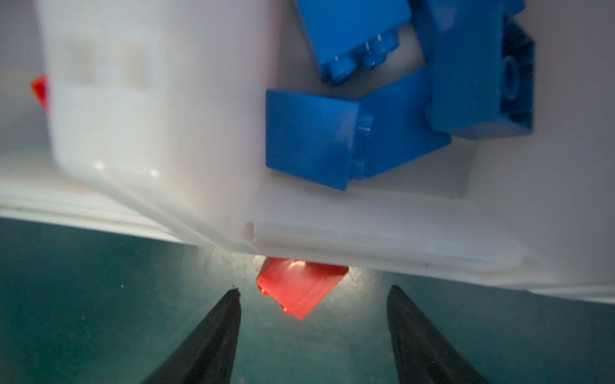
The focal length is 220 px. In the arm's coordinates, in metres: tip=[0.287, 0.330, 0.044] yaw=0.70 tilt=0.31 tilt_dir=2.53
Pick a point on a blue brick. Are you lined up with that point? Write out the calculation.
Blue brick: at (483, 55)
Where the gripper would land: (308, 277)
Offset right in the picture ≈ 0.056 m
Offset up in the picture ≈ 0.090 m
Picture right, in the arm's axes = (cos(yaw), sin(yaw)) = (cos(0.70), sin(0.70)) = (0.765, 0.644)
Picture up, in the arm's axes = (-sin(yaw), cos(yaw)) = (-0.644, 0.765)
Move = offset right × picture right + offset up × picture up = 0.056 × (0.765, 0.644) + 0.090 × (-0.644, 0.765) = (-0.015, 0.105) m
New position = tip + move = (0.287, 0.330) + (-0.015, 0.105) = (0.272, 0.435) m
Length of the move = √((-0.015)² + 0.105²) = 0.106 m
Lined up (within 0.02 m)? 0.106 ≥ 0.02, so no
